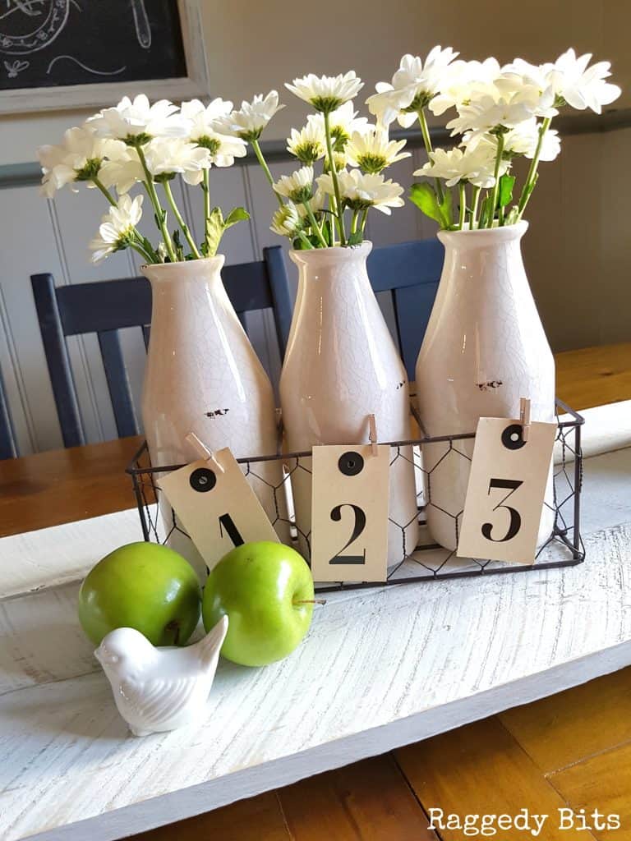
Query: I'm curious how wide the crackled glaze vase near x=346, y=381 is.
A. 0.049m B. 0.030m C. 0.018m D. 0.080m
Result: D
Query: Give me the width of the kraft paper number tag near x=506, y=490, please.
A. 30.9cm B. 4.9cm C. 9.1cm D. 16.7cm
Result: B
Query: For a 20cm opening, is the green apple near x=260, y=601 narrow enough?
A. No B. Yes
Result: B
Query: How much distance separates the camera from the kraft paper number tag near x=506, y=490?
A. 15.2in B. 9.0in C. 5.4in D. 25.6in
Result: D
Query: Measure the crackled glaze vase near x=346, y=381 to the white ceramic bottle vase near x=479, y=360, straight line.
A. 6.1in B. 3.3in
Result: B
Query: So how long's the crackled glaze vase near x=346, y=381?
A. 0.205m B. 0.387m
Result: A
